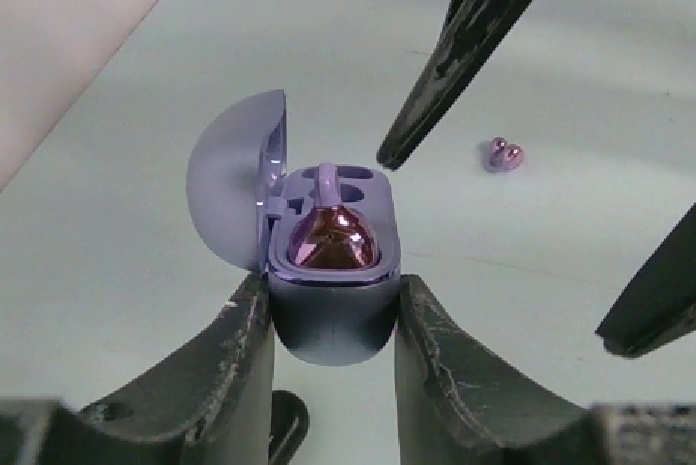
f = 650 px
Is the left half of the image free of the lid? No.
Would the lid be cut away before the middle if you cropped the photo bit by bit from its right side? No.
